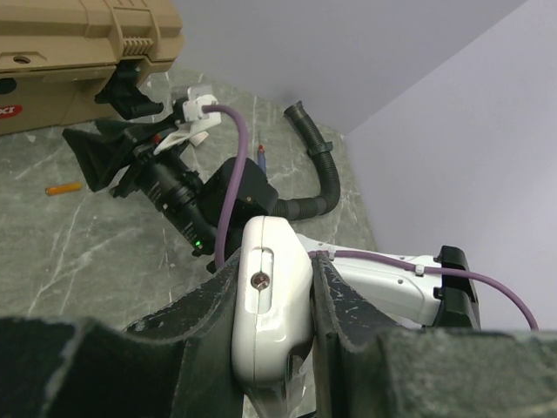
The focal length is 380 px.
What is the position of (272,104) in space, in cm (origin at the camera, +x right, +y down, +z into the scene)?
(-1.3, -26.7, 97.0)

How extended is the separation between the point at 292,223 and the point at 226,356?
28.67 inches

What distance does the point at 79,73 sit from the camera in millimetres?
425

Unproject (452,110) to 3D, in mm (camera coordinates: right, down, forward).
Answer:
(444, -251, 928)

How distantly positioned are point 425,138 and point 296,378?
983 millimetres

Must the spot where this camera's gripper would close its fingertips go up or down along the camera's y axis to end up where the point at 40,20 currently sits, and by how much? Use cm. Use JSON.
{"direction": "up", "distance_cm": 19.9}

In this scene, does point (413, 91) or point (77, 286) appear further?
point (413, 91)

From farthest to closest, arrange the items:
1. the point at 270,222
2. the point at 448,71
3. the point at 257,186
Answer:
the point at 448,71 → the point at 257,186 → the point at 270,222

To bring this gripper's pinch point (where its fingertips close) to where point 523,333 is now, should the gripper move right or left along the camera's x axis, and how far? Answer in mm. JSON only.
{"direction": "right", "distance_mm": 22}

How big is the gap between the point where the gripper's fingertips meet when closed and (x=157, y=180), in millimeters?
295

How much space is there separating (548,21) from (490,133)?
265 millimetres

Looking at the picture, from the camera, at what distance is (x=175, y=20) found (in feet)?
1.630

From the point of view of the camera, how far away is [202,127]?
1.257 ft

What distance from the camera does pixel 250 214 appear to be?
1.242 feet

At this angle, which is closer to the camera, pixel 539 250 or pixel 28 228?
pixel 28 228

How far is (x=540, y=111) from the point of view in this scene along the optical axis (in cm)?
77.9

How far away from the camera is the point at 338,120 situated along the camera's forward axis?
1.106 meters

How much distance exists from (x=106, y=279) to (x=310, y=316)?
0.478m

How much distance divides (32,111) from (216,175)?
0.288 metres

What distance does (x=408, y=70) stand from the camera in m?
0.966

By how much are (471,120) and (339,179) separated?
0.359 metres

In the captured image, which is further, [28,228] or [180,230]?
[28,228]

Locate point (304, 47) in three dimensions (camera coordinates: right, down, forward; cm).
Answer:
(5.8, -35.8, 83.1)

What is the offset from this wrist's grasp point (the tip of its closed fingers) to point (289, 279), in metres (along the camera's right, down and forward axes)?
(0.000, 0.000, -0.050)

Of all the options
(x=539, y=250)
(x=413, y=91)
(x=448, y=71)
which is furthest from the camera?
(x=413, y=91)

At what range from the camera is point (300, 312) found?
0.097m

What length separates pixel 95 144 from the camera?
0.410 m
